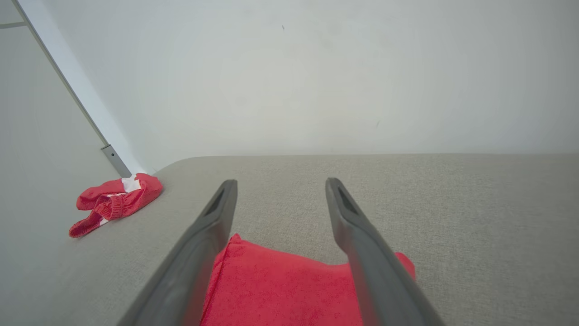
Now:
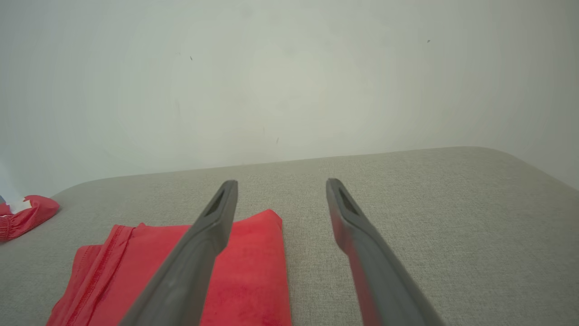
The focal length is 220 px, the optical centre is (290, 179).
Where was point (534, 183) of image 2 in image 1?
out of view
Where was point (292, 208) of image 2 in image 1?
[422, 241]
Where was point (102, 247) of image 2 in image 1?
hidden
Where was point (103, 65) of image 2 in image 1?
[197, 43]
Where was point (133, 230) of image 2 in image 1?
[227, 248]
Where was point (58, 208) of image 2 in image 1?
[161, 189]
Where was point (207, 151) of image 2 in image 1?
[294, 133]
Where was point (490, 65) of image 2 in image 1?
out of view
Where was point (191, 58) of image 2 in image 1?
[283, 26]
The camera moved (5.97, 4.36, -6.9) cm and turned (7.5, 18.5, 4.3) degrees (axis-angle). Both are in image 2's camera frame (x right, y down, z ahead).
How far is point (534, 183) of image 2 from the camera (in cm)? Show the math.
Same point in image 1: out of view, so can't triangulate
Estimated depth ≈ 30.2 cm
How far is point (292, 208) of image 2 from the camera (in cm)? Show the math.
Same point in image 1: (422, 241)
Lens distortion: small
Without the rotation = (422, 241) rotated by (-7.5, -18.5, -4.3) degrees = (347, 256)
Parallax in x = 347 - 292 = 55 px
Pixels from centre = 347 - 290 = 57 px
Depth = (focal length × move right - pixels from centre × move ahead) / parallax = (220 × 5.97 - 57 × (-6.9)) / 55 = (1313.4 - (-393.3)) / 55 = 1706.7 / 55 = 31.0 cm
